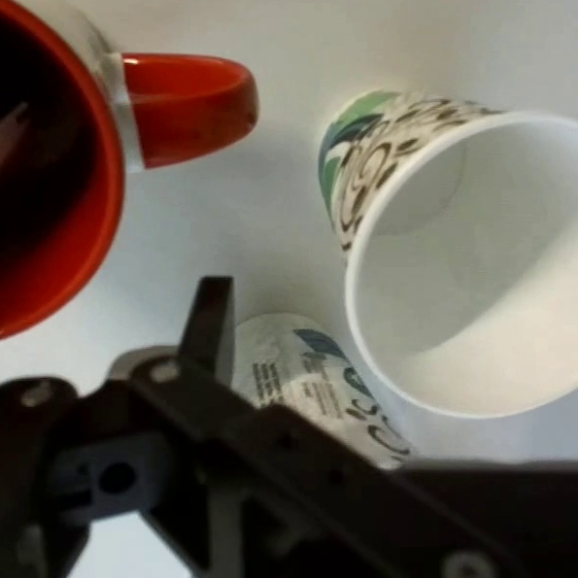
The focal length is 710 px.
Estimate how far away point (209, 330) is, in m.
0.131
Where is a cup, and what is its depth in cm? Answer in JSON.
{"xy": [497, 217], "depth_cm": 26.2}
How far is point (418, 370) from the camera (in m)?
0.206
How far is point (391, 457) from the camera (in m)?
0.214
